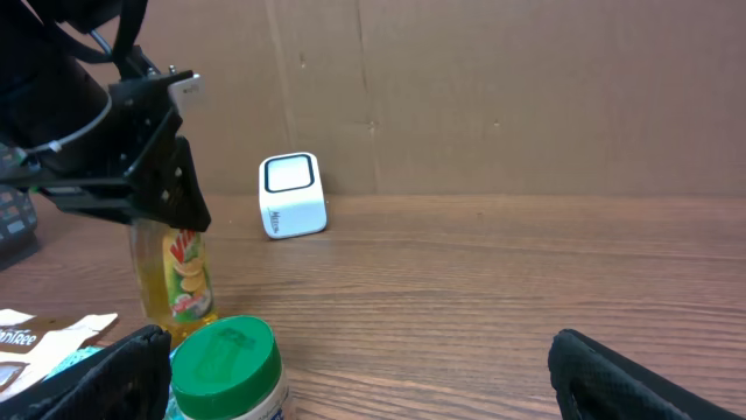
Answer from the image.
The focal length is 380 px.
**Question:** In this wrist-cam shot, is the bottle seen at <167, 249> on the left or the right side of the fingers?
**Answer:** Left.

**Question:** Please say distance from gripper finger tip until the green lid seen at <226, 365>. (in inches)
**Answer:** approx 6.7 in

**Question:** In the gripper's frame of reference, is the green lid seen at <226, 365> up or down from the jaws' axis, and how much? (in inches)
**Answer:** 4.4 in down.

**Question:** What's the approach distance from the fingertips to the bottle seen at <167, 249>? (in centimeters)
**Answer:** 17.5 cm forward.

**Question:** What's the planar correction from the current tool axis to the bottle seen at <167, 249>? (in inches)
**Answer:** 6.1 in left, 3.0 in down.

